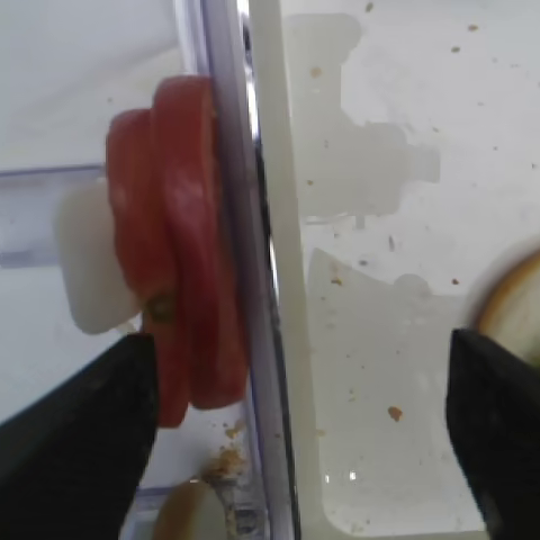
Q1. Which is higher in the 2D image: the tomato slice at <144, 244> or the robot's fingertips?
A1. the tomato slice at <144, 244>

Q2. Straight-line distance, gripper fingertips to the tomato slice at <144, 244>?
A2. 5.0cm

